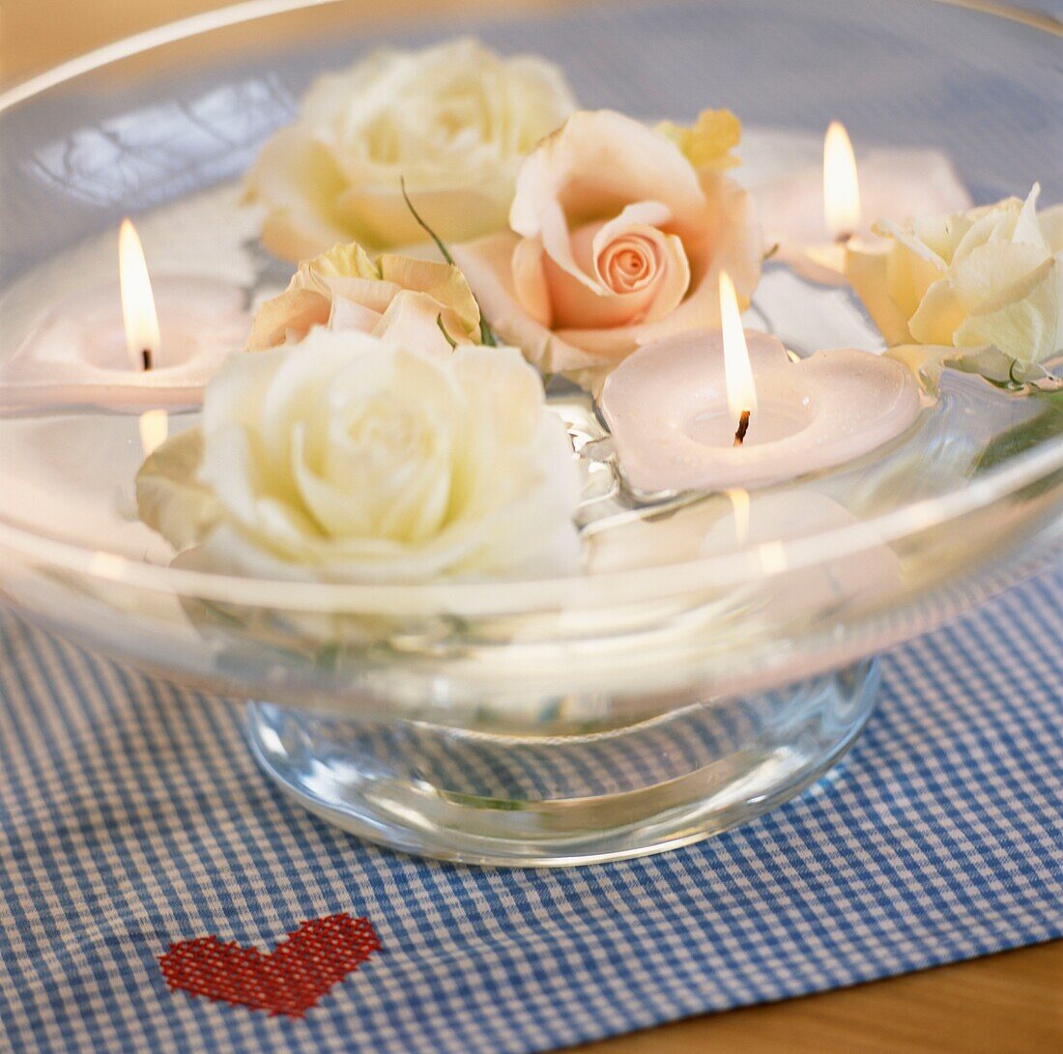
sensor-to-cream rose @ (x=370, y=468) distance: 36 centimetres
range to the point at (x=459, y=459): 37 centimetres
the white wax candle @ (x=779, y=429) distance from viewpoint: 42 centimetres
